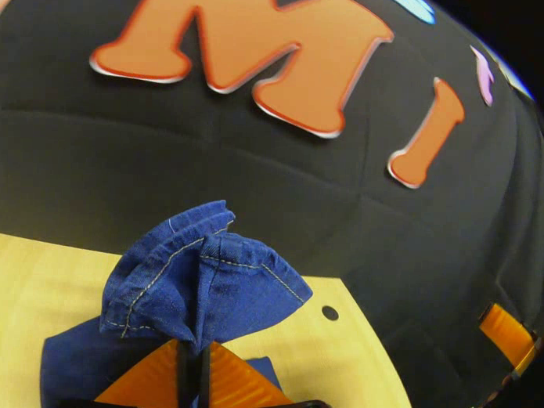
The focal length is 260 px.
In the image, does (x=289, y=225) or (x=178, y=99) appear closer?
(x=178, y=99)

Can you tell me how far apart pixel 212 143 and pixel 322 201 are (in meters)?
0.273

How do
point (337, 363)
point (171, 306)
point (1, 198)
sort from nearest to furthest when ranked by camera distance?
1. point (171, 306)
2. point (1, 198)
3. point (337, 363)

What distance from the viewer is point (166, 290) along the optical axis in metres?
0.124

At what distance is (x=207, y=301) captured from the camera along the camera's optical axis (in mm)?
130

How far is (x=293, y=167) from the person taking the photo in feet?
1.488

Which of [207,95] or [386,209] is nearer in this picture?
[207,95]

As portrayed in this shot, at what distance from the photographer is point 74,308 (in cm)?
31.9

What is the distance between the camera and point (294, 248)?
2.071 feet

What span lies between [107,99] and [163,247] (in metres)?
0.293

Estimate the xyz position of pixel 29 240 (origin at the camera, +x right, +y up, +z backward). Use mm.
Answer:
(-545, -79, -366)

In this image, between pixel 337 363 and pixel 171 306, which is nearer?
pixel 171 306

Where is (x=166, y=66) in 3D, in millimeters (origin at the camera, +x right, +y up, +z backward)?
(-120, 217, -269)

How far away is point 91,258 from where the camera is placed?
16.96 inches

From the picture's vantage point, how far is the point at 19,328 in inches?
8.01

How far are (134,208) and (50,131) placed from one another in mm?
227

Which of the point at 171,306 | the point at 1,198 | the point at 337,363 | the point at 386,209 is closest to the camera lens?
the point at 171,306

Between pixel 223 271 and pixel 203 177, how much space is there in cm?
31.4

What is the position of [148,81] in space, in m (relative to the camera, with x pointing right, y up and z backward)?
(-0.149, 0.198, -0.276)

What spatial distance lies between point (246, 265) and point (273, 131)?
0.304 m

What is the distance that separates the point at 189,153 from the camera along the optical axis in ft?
1.258

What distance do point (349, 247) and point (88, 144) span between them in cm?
66.7

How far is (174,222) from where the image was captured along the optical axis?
145mm
